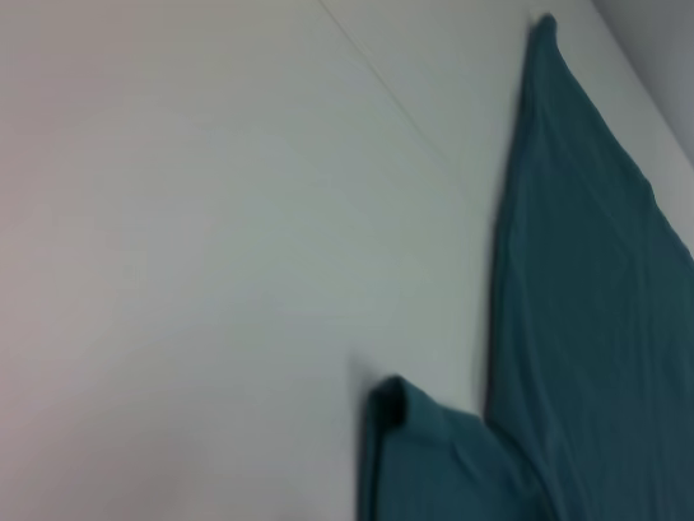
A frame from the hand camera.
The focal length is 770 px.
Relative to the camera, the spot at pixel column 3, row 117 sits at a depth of 18.7 centimetres.
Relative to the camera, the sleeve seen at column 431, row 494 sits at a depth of 25.7 centimetres.
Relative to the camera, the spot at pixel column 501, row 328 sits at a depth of 34.3 centimetres.
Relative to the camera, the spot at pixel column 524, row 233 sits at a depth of 41.5 centimetres.
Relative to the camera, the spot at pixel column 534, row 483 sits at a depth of 29.8 centimetres.
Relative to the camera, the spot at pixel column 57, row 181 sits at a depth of 19.1 centimetres.
